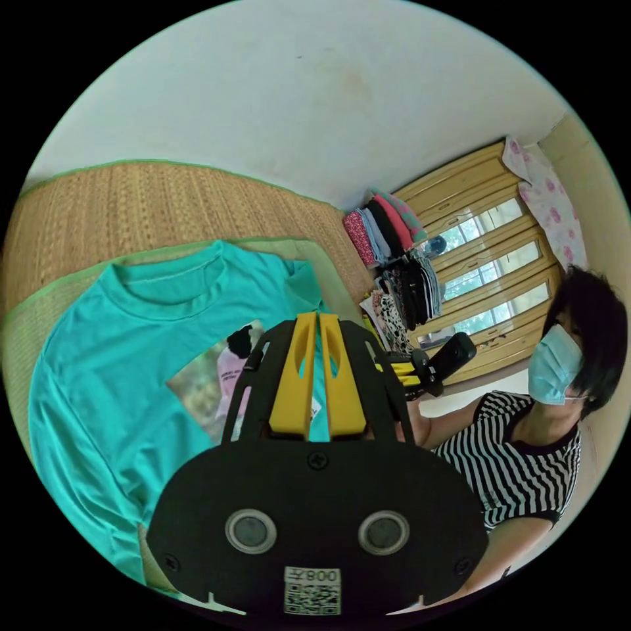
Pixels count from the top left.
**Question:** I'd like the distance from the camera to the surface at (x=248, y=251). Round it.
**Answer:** Around 40 cm

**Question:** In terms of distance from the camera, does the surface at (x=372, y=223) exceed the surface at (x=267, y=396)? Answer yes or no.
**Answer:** Yes

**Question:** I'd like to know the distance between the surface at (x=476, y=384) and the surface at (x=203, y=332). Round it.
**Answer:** Around 220 cm

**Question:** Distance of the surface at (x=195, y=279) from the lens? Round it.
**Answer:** Around 30 cm

